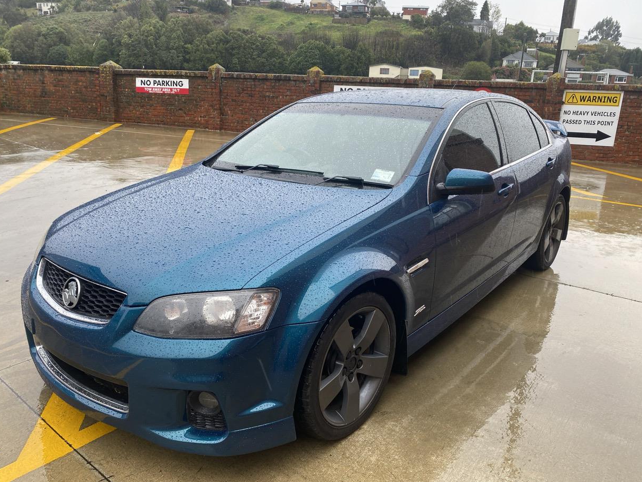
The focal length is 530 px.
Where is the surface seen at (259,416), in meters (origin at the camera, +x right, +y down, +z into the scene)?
(-0.24, 0.69, 2.07)

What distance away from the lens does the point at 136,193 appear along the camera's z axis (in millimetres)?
3030

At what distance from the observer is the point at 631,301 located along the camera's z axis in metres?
4.28

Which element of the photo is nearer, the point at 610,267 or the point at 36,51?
the point at 610,267

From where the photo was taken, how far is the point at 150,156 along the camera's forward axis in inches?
417

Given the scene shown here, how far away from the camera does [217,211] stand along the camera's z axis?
2.61 meters

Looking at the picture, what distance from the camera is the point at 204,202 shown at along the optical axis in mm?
2751

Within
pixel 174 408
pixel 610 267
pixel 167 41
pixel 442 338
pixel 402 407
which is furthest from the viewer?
pixel 167 41

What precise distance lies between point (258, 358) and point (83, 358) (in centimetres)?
73

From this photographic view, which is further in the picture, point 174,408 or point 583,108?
point 583,108

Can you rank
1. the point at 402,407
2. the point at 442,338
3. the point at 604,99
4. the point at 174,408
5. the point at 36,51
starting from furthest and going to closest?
the point at 36,51
the point at 604,99
the point at 442,338
the point at 402,407
the point at 174,408

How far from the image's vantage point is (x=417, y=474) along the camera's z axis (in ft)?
7.52

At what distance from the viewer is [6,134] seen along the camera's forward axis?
1335 cm

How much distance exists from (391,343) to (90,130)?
14506mm

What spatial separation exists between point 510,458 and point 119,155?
984 centimetres

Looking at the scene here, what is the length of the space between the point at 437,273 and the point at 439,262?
0.20 feet

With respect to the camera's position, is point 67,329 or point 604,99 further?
point 604,99

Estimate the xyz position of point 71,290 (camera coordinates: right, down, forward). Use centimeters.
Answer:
(-106, 21, 224)

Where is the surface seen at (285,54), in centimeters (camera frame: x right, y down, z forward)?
(-462, -2445, 6976)

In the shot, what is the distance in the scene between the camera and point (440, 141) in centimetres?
303

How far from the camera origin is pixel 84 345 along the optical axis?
2100 mm

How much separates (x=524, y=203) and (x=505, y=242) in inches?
15.4

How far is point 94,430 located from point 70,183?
605 cm
